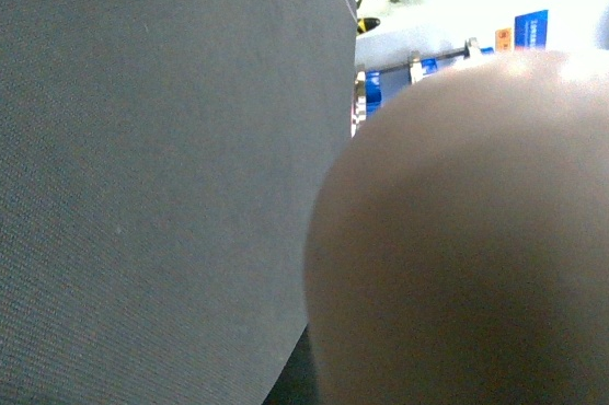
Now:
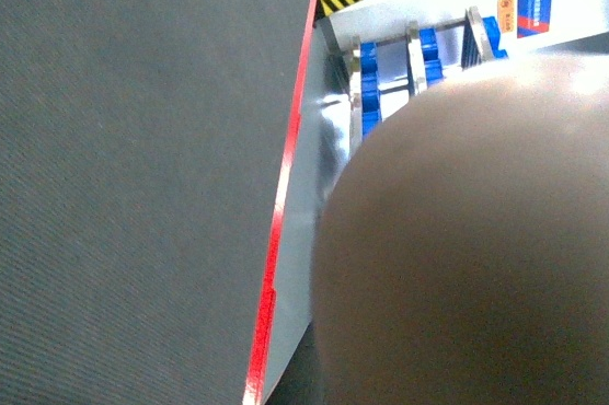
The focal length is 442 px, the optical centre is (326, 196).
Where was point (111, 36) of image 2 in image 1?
[278, 297]
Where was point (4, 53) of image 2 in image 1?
[252, 350]
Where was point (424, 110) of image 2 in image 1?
on the gripper
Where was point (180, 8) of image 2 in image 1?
[296, 236]
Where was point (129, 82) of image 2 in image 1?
[287, 320]
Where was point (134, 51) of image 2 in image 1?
[286, 296]
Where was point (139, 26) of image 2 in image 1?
[285, 274]
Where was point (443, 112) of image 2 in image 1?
on the gripper
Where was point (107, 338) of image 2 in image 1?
out of view
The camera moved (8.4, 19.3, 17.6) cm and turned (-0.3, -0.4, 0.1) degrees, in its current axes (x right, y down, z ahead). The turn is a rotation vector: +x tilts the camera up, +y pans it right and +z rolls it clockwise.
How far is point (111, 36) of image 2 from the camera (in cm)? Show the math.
In image 1: (278, 297)
Lens distortion: small
With the camera's turn undone = (278, 297) rotated by (0.3, 0.4, -0.1) degrees = (281, 295)
Disparity in y = 295 − 36 = 259 px
Pixels from centre = 295 − 196 = 99 px
Depth = (focal length × move down − pixels from centre × move ahead) ÷ disparity = (442 × 19.3 − 99 × 17.6) ÷ 259 = (8530.6 − 1742.4) ÷ 259 = 6788.2 ÷ 259 = 26.2 cm
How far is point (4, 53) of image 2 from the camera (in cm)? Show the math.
In image 1: (252, 350)
Lens distortion: small
With the camera's turn undone = (252, 350) rotated by (0.3, 0.4, -0.1) degrees = (256, 347)
Disparity in y = 347 − 53 = 294 px
Pixels from centre = 347 − 196 = 151 px
Depth = (focal length × move down − pixels from centre × move ahead) ÷ disparity = (442 × 19.3 − 151 × 17.6) ÷ 294 = (8530.6 − 2657.6) ÷ 294 = 5873 ÷ 294 = 20.0 cm
